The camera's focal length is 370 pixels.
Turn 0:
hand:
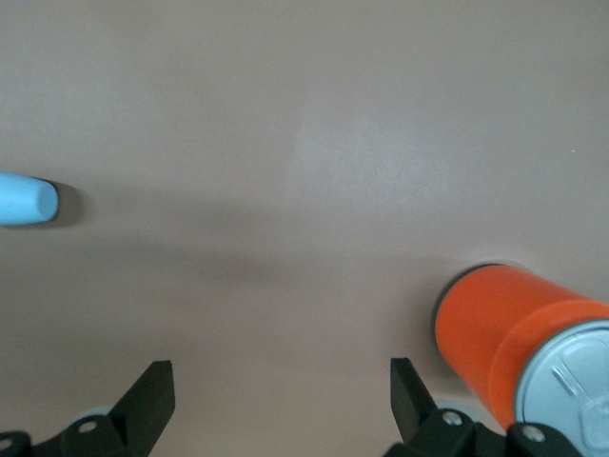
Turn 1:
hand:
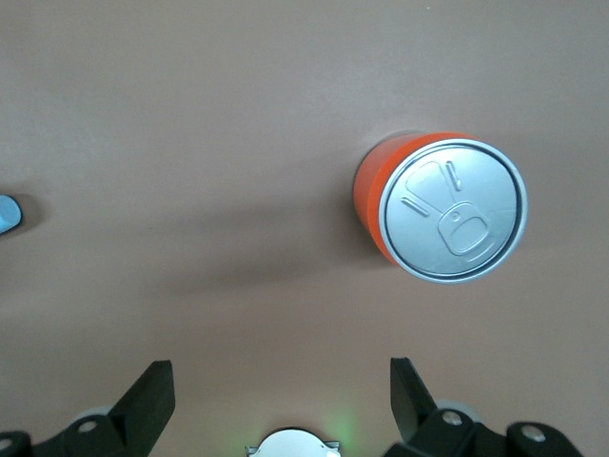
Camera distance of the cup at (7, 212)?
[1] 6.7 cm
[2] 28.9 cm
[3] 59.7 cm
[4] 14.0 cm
3
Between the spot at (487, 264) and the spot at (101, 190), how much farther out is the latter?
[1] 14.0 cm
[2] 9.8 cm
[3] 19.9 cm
3
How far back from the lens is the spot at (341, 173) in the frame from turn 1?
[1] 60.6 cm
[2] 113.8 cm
1
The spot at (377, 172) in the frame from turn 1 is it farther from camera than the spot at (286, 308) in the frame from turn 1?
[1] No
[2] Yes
1
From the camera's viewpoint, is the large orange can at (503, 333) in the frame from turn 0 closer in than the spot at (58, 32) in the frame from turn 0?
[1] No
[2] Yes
2
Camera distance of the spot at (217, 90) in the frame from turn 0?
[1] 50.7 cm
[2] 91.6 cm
1
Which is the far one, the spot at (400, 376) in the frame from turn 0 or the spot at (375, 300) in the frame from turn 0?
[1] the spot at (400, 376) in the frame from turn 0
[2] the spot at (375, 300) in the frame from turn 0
2
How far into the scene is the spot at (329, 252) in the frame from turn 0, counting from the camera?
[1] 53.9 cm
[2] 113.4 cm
1
